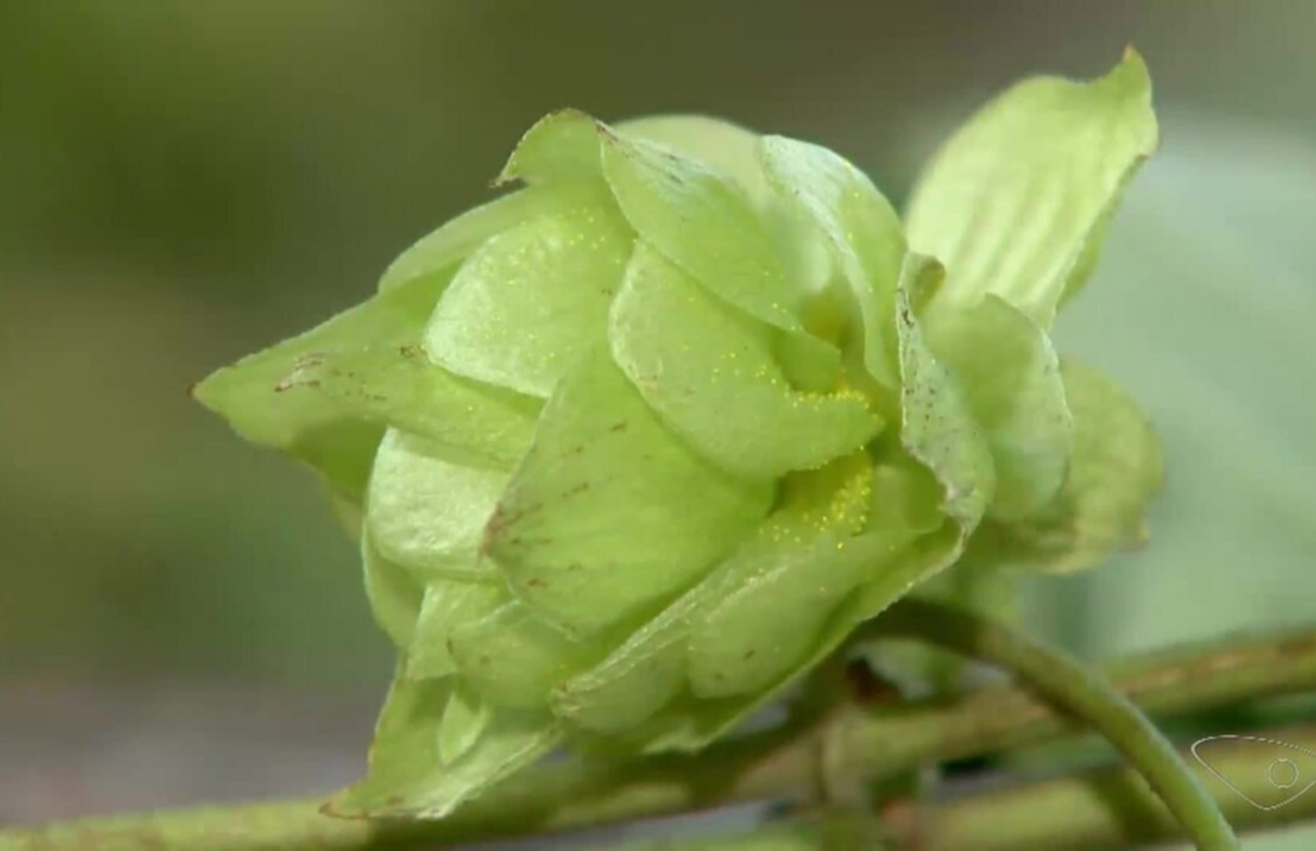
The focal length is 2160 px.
i need the depth for the surface at [408, 486] -> 8.7 cm or so.
Say the depth of the hop cone at [708, 421]. -> Around 8.2 cm.
the camera and the surface at [663, 282] more than 4.1 cm apart? -> yep
What's the distance from my viewpoint to the surface at [785, 590]? -> It's 8.2 cm away.
